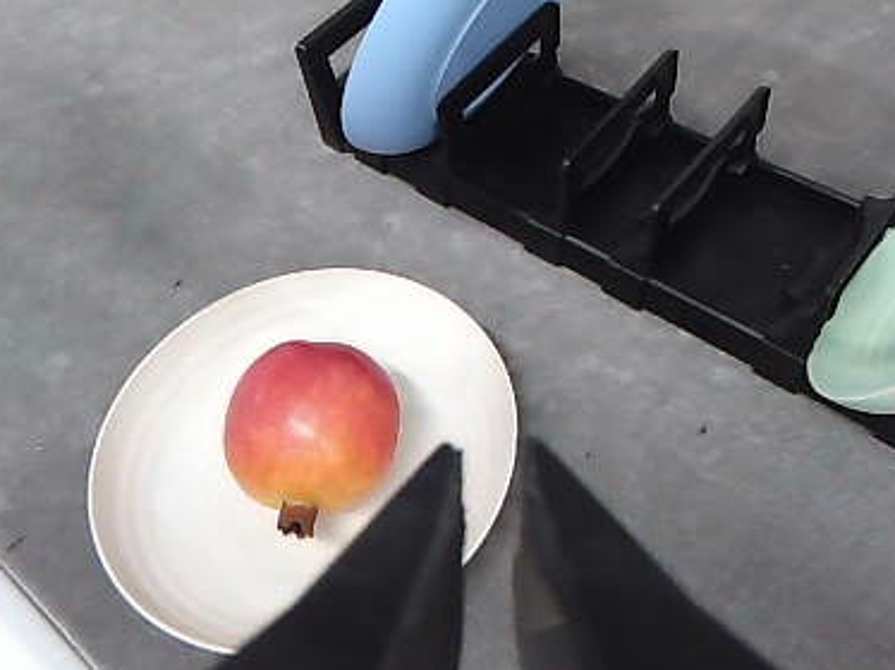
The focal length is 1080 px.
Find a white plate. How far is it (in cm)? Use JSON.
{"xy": [197, 556], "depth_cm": 49.0}
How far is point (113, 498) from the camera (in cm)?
50.2
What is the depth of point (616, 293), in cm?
56.5
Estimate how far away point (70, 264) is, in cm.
62.3
